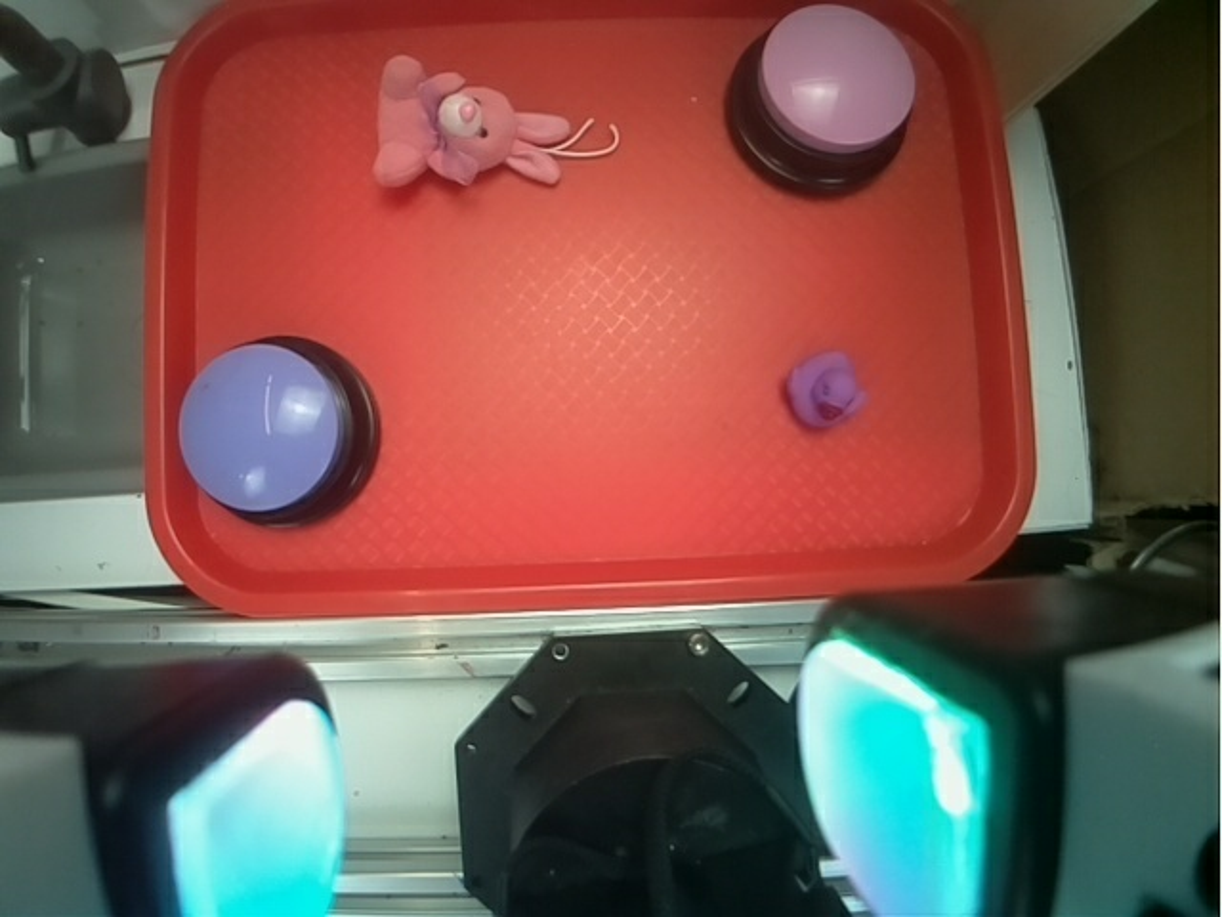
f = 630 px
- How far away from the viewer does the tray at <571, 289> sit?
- roughly 32.1 centimetres
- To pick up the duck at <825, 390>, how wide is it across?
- roughly 3.4 centimetres
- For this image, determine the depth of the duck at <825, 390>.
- roughly 30.2 centimetres
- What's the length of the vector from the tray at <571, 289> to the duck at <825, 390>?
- roughly 13.5 centimetres
